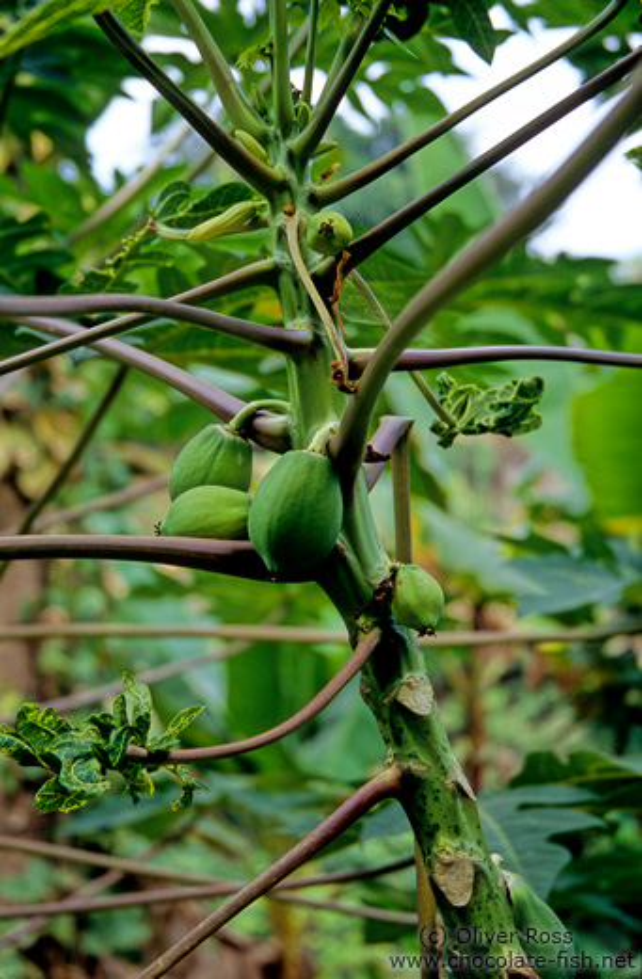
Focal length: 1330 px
1. How much jaw opening does the green papaya at pixel column 296, row 513 require?
around 79 millimetres
2. depth from camera for the green papaya at pixel column 296, row 513
around 1143 millimetres
